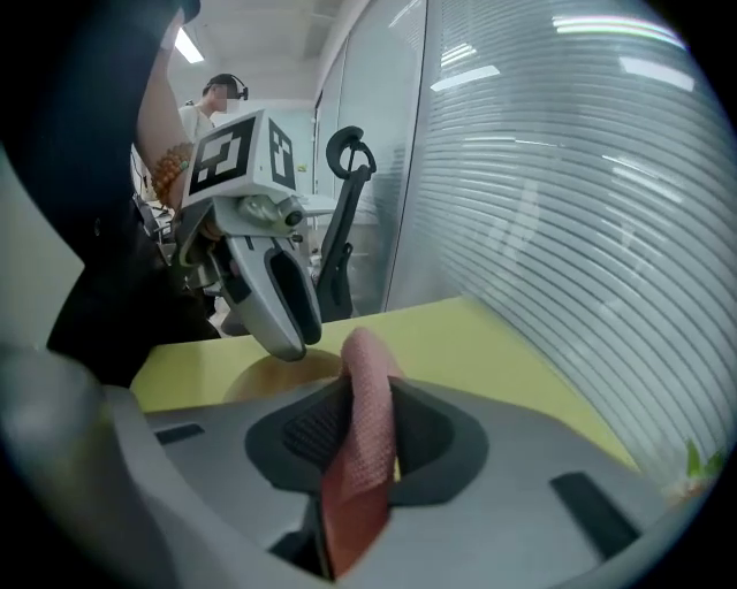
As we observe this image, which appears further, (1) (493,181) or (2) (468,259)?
(2) (468,259)

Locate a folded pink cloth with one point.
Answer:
[365, 449]

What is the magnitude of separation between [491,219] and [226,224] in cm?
40.6

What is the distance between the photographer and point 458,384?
185 mm

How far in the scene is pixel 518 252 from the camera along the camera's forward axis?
0.834 feet

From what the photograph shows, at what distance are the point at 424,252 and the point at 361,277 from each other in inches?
22.73

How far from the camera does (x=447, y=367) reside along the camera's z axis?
209mm

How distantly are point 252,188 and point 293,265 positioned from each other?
0.284ft

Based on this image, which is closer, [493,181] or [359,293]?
[493,181]

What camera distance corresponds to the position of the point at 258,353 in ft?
0.67

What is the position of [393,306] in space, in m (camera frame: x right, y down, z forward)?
(0.105, 0.066, 0.742)

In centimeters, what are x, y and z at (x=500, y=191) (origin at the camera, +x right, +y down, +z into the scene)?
(25.1, -19.1, 25.7)

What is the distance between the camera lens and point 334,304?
2.521 feet

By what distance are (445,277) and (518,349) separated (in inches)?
10.08

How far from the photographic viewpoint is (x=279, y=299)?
4.69 inches

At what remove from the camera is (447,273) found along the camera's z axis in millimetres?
434

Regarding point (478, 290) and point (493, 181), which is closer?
point (493, 181)

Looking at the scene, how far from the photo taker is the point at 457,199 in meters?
0.35
